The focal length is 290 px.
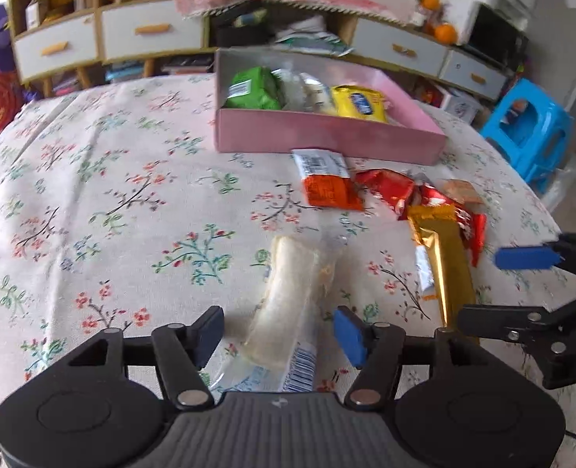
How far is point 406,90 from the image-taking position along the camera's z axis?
4.556ft

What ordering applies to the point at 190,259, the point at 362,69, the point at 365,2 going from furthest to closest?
the point at 365,2 → the point at 362,69 → the point at 190,259

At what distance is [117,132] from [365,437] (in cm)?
32.5

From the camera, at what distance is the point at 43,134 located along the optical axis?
0.808ft

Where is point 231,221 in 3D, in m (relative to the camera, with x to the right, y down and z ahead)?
(-0.040, -0.009, 0.207)

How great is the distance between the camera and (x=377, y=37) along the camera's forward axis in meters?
0.918

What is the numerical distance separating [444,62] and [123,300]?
145.1cm

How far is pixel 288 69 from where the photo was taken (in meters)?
0.379

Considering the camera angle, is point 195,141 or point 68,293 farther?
point 195,141

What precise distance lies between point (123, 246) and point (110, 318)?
0.175 feet

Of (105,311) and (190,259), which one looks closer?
(105,311)

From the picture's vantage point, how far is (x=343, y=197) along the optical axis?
238mm

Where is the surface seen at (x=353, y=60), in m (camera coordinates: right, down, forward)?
(0.265, -0.691, 0.993)

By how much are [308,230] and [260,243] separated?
0.038m

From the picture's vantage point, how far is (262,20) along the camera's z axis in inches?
31.80

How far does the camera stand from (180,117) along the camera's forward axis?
28.7 cm

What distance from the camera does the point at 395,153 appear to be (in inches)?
11.62

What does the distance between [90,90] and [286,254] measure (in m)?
0.393

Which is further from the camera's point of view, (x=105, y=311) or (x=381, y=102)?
(x=381, y=102)

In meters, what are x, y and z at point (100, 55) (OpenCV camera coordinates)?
(-0.661, -0.651, 0.736)

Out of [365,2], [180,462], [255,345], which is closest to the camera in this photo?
[180,462]

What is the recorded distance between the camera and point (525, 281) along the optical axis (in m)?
0.226

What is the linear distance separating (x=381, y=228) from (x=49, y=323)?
0.833 ft
